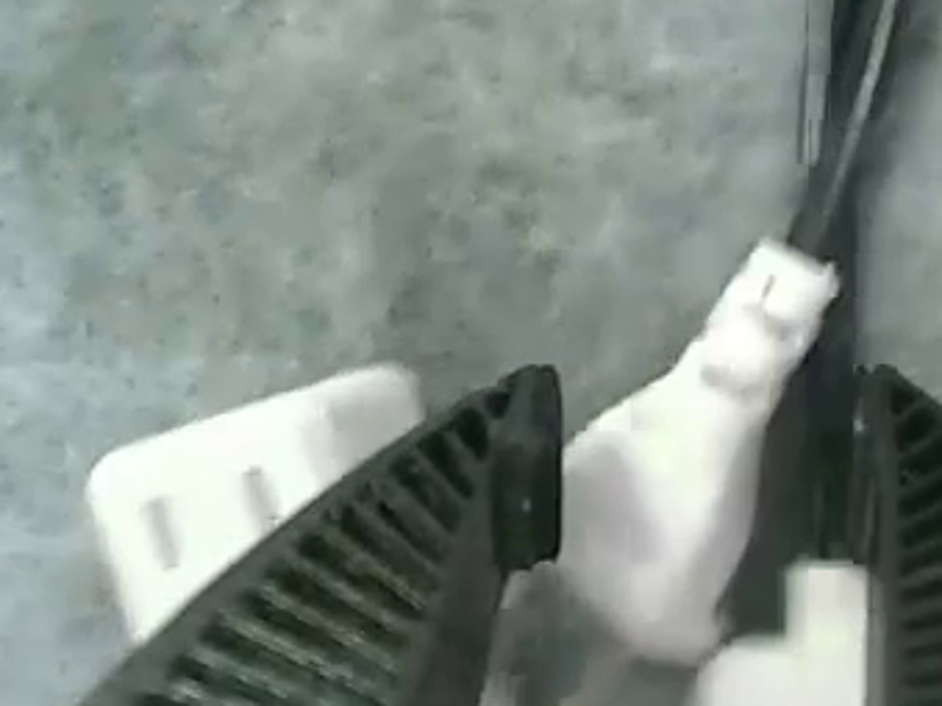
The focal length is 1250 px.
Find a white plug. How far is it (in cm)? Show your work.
Pixel: (665, 471)
Endpoints: (613, 632), (729, 284)
Apparent size = sqrt((729 - 613)**2 + (632 - 284)**2) = 367 px
True size ~ 3.6 cm
Depth = focal length * true size / apparent size = 1250 * 3.6 / 367 = 12.3 cm
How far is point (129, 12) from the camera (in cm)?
14.7
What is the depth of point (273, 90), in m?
0.14
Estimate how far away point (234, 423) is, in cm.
12.4
